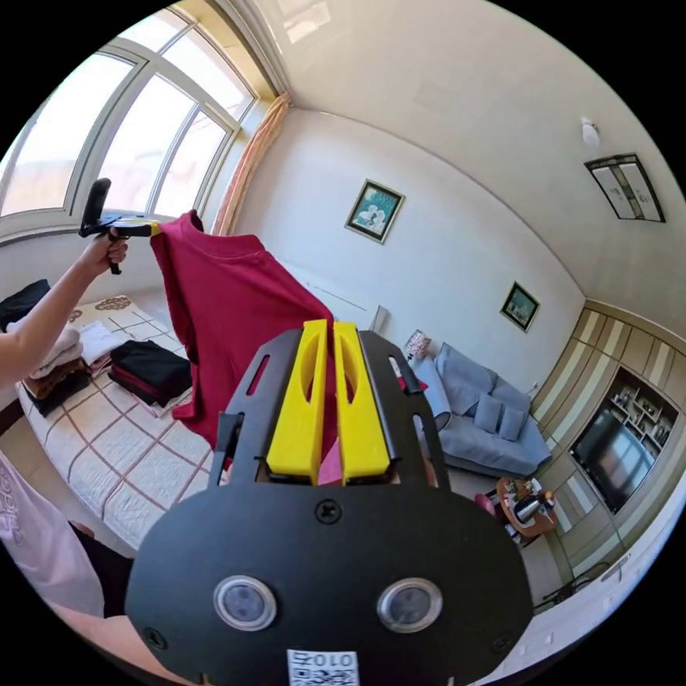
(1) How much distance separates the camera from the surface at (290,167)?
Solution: 197.4 centimetres
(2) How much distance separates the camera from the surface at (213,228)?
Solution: 185.6 centimetres
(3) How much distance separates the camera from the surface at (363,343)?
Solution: 10.3 centimetres
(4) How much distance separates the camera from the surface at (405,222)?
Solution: 216.9 centimetres
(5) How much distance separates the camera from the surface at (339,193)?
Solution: 209.0 centimetres
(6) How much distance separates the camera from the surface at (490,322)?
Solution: 243.0 centimetres
